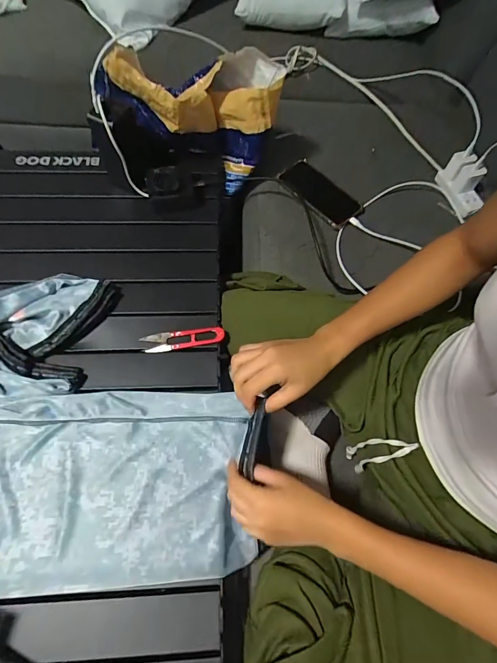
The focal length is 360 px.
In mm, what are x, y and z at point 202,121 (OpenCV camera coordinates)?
(-77, -352, 603)

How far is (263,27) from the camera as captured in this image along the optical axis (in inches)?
36.35

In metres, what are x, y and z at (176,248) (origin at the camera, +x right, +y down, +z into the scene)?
(-0.119, -0.137, 0.598)

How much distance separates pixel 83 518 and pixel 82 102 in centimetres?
94.9

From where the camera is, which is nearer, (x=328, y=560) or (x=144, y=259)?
(x=328, y=560)

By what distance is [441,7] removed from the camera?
0.84 metres

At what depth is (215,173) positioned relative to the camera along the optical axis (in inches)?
26.59

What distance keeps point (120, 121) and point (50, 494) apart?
54.0cm

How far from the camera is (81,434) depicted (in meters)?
0.47

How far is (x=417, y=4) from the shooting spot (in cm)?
84.3

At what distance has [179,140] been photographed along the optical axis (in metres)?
0.66

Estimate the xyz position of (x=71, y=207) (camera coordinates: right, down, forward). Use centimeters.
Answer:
(-30.3, -21.2, 61.8)

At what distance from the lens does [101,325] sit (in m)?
0.54

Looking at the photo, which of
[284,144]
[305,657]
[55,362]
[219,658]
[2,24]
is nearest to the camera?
[305,657]

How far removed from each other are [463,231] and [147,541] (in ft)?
1.68

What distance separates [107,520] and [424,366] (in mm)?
428

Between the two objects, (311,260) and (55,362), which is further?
(311,260)

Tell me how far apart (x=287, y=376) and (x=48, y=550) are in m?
0.34

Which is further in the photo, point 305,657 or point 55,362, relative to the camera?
point 55,362

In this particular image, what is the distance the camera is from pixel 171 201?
2.019 ft

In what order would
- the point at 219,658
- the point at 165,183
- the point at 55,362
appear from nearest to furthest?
1. the point at 219,658
2. the point at 55,362
3. the point at 165,183

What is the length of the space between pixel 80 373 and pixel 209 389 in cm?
17.8

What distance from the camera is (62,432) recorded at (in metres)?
0.47
